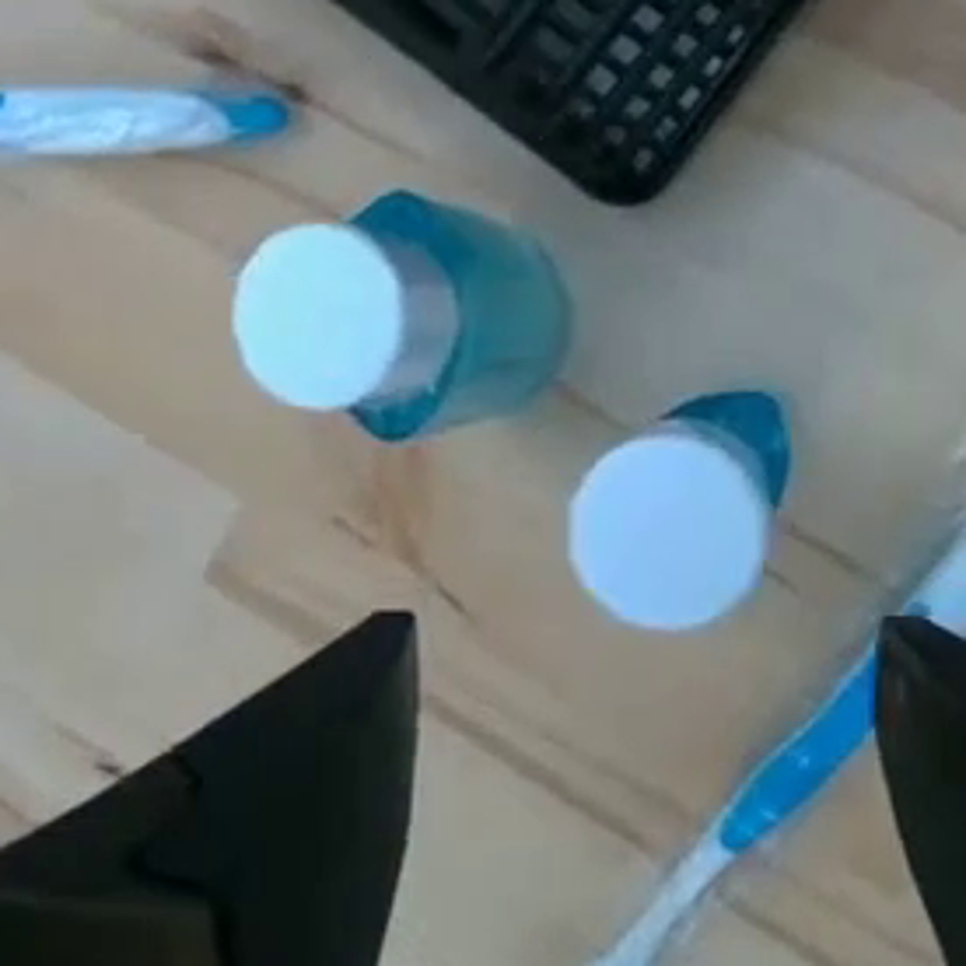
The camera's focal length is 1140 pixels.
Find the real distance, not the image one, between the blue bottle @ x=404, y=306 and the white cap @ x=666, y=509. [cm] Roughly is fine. ~4 cm
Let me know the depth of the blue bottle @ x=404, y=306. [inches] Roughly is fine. ~5 in
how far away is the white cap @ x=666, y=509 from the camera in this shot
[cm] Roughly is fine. ~13 cm
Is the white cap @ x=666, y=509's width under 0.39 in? No
